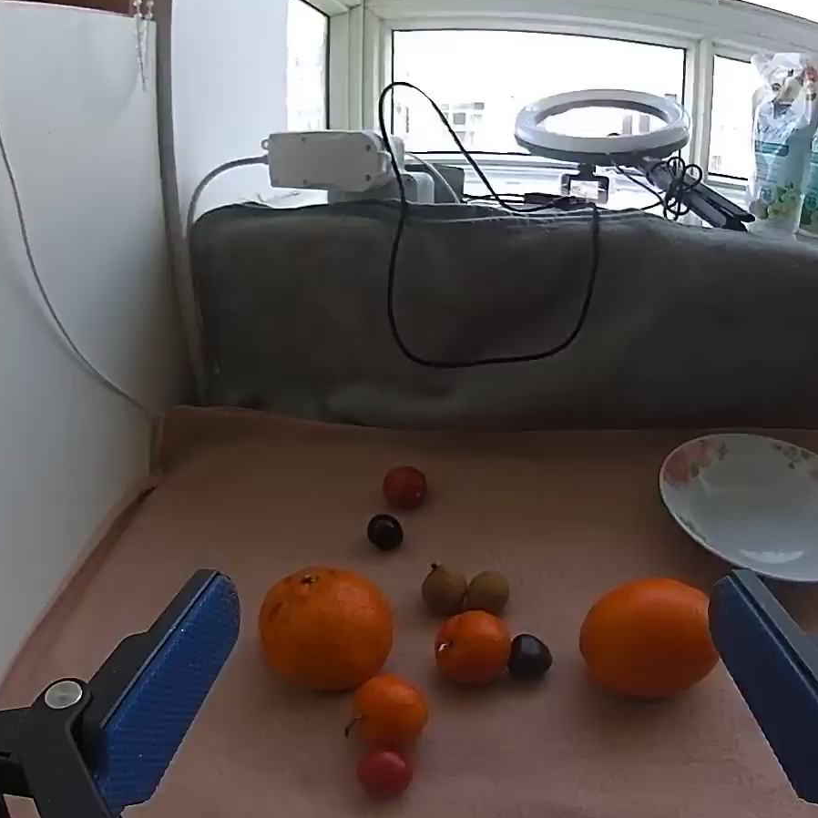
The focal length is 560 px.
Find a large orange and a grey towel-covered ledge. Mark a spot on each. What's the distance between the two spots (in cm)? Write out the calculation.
Large orange: pixel (325, 628), depth ≈ 25.3 cm
Grey towel-covered ledge: pixel (596, 315), depth ≈ 43.1 cm
Difference across the image ≈ 24.8 cm
Depth difference = 43.1 - 25.3 = 17.8 cm
Total distance = √(difference across the image² + depth difference²) = √(24.8² + 17.8²) = 30.5 cm
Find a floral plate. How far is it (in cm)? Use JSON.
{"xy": [769, 505], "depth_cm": 40.0}
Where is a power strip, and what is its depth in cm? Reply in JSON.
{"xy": [327, 159], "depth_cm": 41.8}
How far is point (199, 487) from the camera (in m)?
0.413
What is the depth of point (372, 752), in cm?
22.0
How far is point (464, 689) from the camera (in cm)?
27.3
